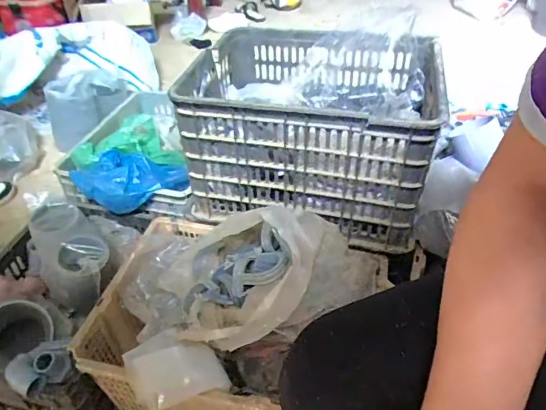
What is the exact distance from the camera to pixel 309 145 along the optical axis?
0.725 meters

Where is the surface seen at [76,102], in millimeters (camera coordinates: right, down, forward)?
(-672, -349, 1478)

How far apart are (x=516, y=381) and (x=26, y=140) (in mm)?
1587

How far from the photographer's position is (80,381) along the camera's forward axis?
0.737m

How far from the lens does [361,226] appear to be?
81.2 cm

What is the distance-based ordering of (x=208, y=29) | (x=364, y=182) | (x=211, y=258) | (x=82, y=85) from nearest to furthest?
(x=364, y=182), (x=211, y=258), (x=82, y=85), (x=208, y=29)

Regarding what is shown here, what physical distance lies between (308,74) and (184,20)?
2.005m

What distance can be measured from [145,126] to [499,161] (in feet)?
3.432

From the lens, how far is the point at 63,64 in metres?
1.806

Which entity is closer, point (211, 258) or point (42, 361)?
point (42, 361)

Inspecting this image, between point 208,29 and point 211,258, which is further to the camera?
point 208,29

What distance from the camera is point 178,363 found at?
2.092ft

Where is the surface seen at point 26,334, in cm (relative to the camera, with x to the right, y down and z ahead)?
(-45.6, 24.0, 79.9)

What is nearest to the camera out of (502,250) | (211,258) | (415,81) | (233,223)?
(502,250)

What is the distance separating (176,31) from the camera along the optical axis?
2515mm

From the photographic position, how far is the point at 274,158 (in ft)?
2.498

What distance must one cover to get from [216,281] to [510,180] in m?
0.536

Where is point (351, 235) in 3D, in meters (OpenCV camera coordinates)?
(0.146, 0.058, 0.832)

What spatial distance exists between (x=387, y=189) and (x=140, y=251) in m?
0.467

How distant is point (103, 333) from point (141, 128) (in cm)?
65.6

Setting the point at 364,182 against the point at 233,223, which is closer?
the point at 233,223

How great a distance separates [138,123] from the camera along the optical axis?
47.62 inches

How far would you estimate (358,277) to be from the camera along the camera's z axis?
0.727 m
